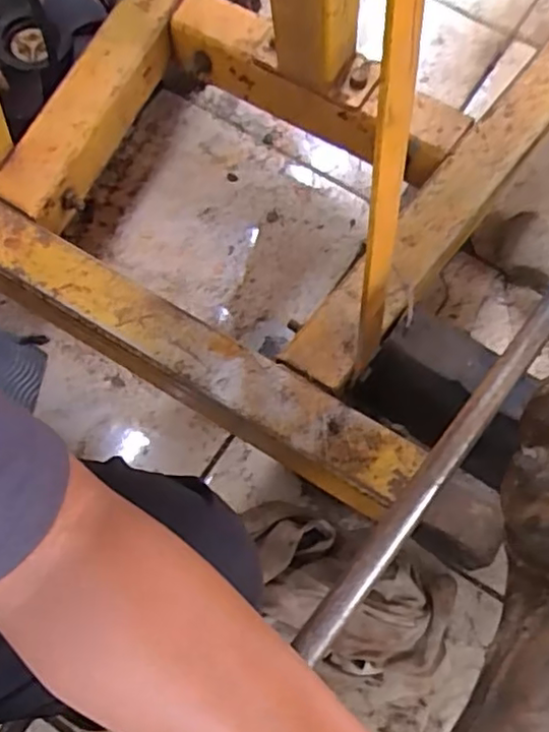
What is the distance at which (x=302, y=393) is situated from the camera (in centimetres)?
67.2

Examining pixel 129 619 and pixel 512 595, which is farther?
pixel 512 595

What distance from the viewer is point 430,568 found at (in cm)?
67.9

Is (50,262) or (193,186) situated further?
(193,186)

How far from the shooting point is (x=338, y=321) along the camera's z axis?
721 millimetres

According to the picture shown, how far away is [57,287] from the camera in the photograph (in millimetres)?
692

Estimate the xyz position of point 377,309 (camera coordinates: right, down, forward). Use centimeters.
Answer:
(9.3, -4.9, 61.5)

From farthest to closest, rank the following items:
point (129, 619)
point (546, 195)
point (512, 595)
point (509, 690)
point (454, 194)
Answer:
point (546, 195)
point (454, 194)
point (512, 595)
point (509, 690)
point (129, 619)

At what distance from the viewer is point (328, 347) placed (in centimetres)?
68.7

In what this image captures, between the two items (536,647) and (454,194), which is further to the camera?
(454,194)

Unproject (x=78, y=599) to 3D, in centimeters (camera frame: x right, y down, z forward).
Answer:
(-7.9, 9.4, 24.4)

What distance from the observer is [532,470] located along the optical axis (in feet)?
1.653

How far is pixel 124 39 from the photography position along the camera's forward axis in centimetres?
83.3

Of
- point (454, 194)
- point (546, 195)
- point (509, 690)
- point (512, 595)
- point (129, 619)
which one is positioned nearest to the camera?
point (129, 619)

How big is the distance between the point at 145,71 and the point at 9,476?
0.729 m

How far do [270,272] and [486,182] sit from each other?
287mm

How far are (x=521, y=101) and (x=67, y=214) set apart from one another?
22.46 inches

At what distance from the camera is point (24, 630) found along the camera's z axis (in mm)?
261

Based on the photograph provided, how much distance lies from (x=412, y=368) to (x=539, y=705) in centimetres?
37.3

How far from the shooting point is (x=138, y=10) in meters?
0.849

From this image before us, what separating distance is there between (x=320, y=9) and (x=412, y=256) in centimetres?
26.4

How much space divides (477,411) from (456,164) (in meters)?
0.424

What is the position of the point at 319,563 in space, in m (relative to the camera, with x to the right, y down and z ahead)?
(0.048, 0.219, 0.689)
